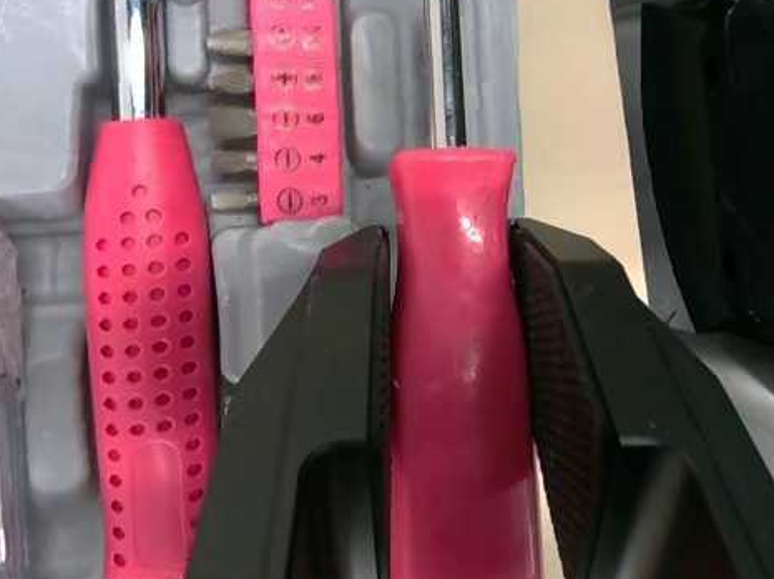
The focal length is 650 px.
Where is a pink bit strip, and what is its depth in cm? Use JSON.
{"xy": [281, 98], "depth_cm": 12.1}
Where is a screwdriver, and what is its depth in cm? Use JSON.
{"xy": [452, 339], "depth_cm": 8.5}
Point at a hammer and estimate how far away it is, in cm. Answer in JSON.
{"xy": [138, 241], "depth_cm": 11.3}
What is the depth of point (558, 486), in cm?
7.4
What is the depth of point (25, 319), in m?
0.12
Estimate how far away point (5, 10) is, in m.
0.11
